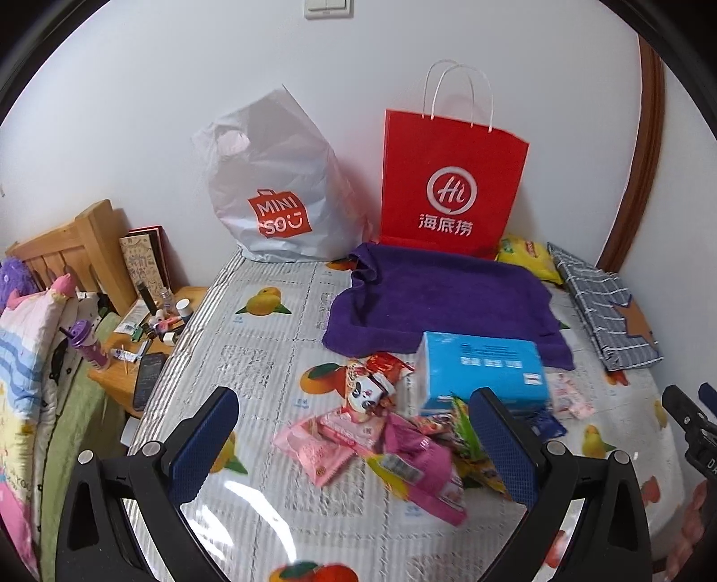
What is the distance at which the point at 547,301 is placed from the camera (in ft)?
1.35

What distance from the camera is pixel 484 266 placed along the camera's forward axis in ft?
1.55

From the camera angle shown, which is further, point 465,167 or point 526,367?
point 465,167

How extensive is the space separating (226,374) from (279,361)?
0.07m

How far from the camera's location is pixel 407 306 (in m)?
0.42

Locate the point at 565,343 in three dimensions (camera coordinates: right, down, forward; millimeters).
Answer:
(322, 50, 328)

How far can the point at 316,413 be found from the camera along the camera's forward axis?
294 millimetres

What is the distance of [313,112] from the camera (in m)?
0.42

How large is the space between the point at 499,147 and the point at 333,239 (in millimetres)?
320

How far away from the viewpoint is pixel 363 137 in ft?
1.49

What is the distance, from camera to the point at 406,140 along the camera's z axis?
353 mm

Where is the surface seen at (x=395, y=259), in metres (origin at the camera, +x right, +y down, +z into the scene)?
(0.075, -0.092, 0.487)

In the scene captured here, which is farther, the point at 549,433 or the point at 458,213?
the point at 458,213

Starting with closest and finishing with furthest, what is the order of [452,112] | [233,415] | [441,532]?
[233,415]
[441,532]
[452,112]

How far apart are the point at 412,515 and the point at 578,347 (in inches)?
15.52

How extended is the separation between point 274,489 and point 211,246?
61.8cm

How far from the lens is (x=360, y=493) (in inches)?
8.91

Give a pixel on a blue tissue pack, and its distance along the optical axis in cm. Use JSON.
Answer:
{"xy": [482, 374], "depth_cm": 26.6}
